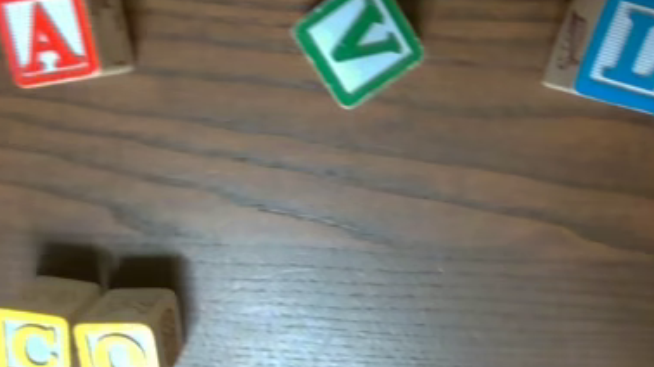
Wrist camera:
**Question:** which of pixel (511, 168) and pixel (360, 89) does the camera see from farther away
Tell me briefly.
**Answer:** I think pixel (511, 168).

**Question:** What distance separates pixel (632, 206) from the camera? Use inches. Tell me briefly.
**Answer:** 8.1 in from the camera.

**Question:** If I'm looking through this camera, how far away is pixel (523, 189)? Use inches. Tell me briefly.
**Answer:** The depth is 8.2 in.

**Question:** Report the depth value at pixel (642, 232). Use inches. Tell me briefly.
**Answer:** Around 8.2 in.

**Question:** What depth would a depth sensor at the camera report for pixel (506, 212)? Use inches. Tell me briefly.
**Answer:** Roughly 8.3 in.

